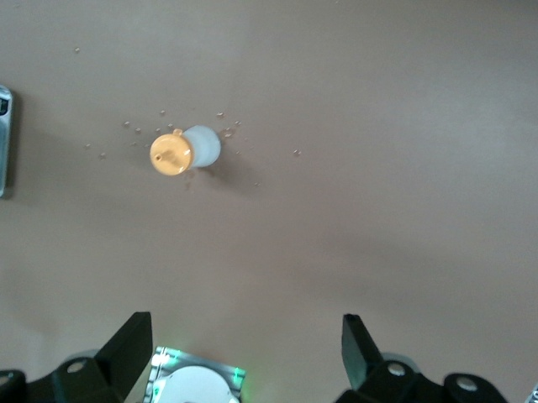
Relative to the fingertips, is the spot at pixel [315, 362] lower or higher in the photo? Lower
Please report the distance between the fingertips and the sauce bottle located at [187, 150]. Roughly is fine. Approximately 30 centimeters
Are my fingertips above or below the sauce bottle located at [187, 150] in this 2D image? Below
